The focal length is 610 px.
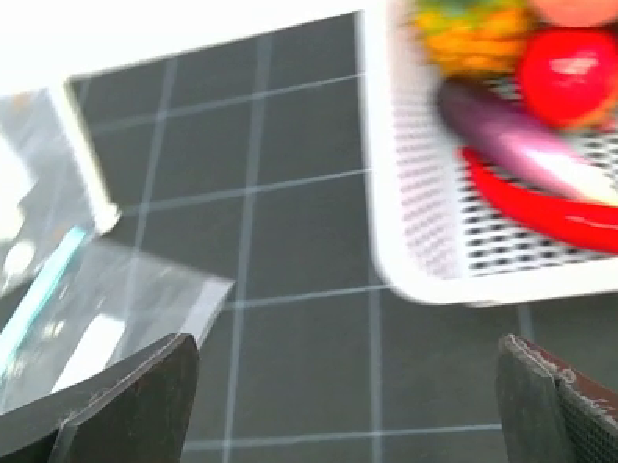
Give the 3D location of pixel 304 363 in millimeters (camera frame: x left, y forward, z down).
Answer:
(3, 438, 96)

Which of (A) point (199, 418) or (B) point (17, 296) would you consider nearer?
(A) point (199, 418)

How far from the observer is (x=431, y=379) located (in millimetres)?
401

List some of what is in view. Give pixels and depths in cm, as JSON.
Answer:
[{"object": "blue strip", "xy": [19, 326], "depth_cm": 53.5}, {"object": "red chili", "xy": [564, 213], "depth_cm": 39.2}]

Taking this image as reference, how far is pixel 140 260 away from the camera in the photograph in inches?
21.13

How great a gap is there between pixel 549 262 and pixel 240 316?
9.14 inches

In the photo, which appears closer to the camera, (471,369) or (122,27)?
(471,369)

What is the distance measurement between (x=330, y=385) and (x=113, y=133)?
1.178ft

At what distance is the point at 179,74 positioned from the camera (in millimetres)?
645

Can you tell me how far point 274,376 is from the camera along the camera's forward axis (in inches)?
17.33

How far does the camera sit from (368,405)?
40.6cm

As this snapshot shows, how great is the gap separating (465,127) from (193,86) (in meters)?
0.298

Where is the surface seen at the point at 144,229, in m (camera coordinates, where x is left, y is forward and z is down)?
(0.144, 0.554, -0.001)

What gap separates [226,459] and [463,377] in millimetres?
174

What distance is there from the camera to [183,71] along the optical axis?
645 millimetres

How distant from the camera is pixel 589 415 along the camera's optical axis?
9.1cm

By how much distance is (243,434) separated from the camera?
426mm
